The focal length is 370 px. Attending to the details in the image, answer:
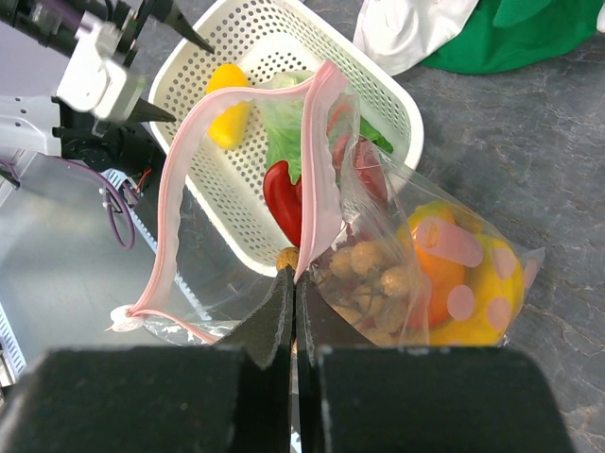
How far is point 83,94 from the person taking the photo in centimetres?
27.5

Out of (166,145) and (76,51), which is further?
(166,145)

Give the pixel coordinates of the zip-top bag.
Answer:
(406, 193)

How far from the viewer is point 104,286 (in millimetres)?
600

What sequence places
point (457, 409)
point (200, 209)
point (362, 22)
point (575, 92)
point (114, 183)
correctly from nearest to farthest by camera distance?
point (457, 409), point (575, 92), point (362, 22), point (200, 209), point (114, 183)

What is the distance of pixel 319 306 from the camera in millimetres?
104

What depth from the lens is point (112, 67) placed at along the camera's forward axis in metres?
0.266

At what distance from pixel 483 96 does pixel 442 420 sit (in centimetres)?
45.0

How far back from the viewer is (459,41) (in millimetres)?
403

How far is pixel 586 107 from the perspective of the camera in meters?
0.363

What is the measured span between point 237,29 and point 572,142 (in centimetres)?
42.9

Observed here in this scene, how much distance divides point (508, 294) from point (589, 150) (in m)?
0.191

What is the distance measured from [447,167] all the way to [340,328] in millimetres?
368

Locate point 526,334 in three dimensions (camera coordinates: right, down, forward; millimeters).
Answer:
(219, 104, 356)

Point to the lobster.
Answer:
(284, 200)

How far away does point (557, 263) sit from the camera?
1.161ft

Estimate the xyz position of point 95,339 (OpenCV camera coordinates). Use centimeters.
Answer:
(-33.1, 18.0, 59.1)

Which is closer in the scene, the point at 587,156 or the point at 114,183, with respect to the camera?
the point at 587,156

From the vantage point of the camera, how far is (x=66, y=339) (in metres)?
0.618
